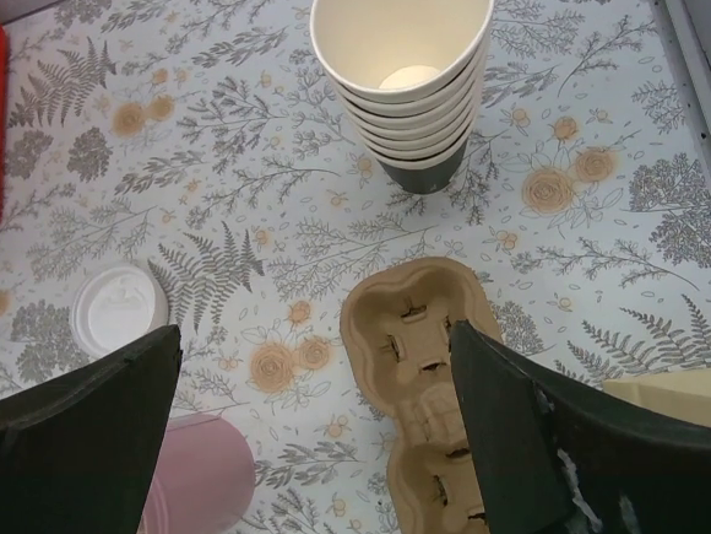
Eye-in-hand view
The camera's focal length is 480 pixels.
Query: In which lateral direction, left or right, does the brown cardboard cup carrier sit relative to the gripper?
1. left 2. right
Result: 2
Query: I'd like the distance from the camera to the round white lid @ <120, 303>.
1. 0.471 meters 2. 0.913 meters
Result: 1
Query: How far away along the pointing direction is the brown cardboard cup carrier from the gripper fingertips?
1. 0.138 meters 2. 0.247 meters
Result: 1
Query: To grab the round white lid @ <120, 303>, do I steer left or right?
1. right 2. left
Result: 2
